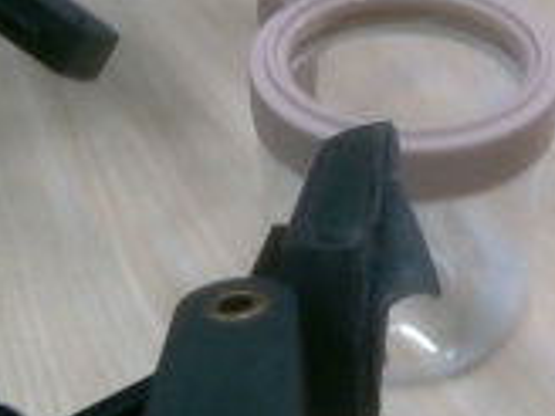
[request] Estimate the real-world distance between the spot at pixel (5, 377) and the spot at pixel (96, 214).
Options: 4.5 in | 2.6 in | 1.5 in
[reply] 2.6 in
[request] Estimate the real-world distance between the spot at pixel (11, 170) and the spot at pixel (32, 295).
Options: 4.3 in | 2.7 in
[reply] 2.7 in
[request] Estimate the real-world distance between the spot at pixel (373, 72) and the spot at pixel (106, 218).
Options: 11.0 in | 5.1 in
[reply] 5.1 in
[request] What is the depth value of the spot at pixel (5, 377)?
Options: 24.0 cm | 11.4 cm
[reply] 24.0 cm
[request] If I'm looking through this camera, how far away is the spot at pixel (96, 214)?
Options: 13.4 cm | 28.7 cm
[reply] 28.7 cm
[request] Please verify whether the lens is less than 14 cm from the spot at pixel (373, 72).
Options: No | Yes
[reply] No
